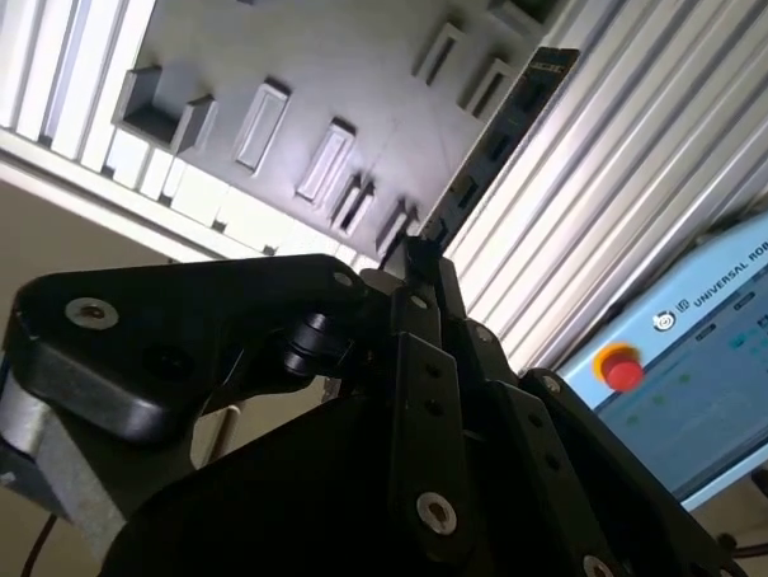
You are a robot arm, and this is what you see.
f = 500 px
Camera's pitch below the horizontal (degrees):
63°
